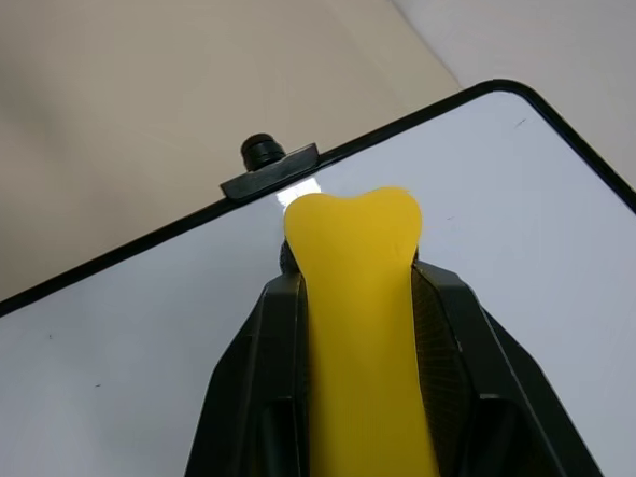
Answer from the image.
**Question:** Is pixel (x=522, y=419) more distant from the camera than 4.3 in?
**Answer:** Nope

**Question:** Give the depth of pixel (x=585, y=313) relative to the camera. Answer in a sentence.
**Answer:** The depth of pixel (x=585, y=313) is 4.3 in.

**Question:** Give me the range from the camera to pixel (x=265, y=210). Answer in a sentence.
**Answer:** The distance between the camera and pixel (x=265, y=210) comes out to 4.9 in.

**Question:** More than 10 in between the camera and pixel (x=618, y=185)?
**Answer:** Nope

